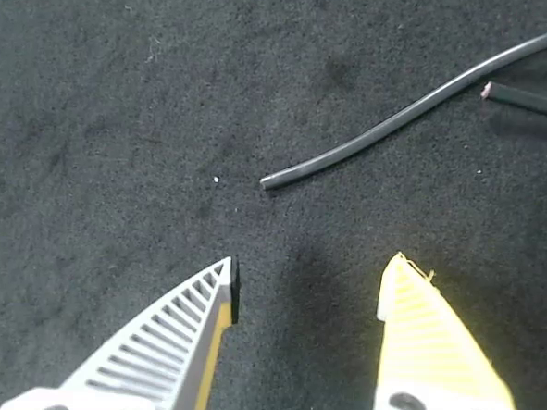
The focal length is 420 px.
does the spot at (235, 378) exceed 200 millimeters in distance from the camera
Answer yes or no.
no
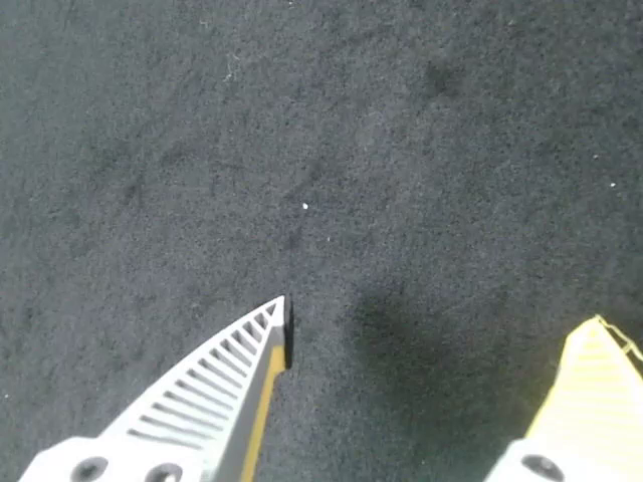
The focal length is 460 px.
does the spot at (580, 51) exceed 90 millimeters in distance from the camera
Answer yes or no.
yes
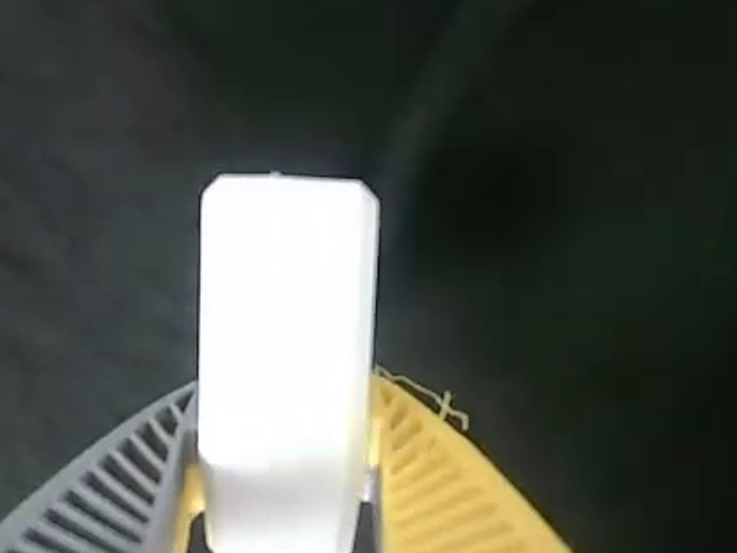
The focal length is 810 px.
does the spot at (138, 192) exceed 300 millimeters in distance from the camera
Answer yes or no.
no
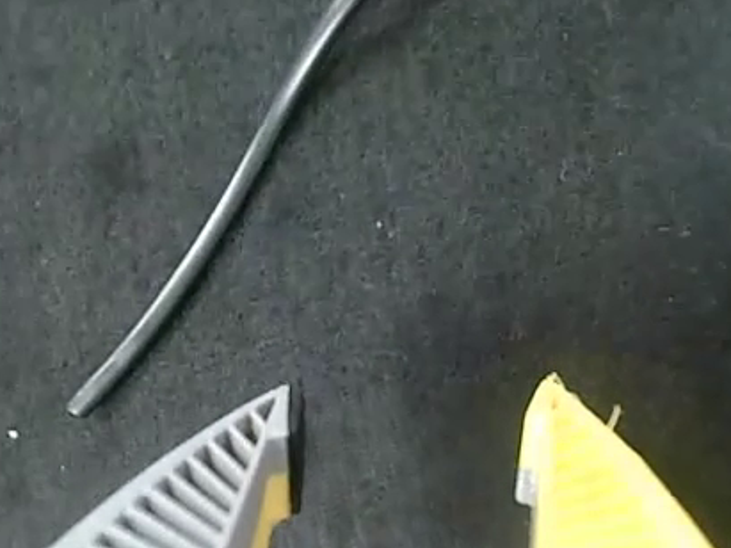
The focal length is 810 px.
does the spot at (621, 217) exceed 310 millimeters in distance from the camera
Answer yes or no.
no
